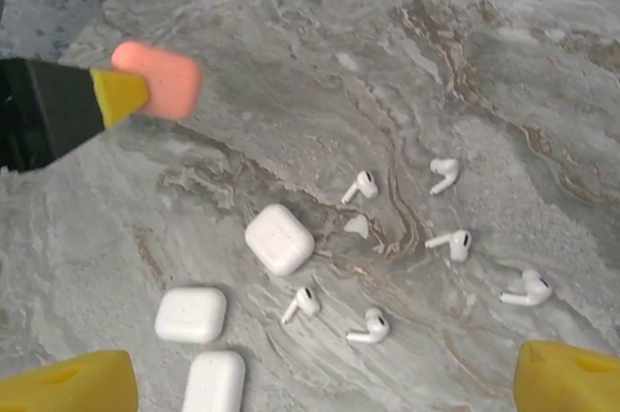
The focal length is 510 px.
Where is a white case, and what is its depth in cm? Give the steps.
Position in the image: (212, 403)
Edges: (186, 389), (241, 398)
Span in the image = sqrt((241 - 186)**2 + (398 - 389)**2) = 56 px
True span ~ 4.1 cm
Depth = focal length * true span / span in the image = 510 * 4.1 / 56 = 37.3 cm
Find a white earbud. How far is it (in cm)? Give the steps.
Position in the image: (375, 323)
Edges: (359, 343), (382, 317)
Span in the image = sqrt((382 - 359)**2 + (343 - 317)**2) = 35 px
True span ~ 2.5 cm
Depth = focal length * true span / span in the image = 510 * 2.5 / 35 = 36.4 cm
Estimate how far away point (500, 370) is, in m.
0.319
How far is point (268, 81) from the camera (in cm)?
52.4
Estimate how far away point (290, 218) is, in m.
0.411
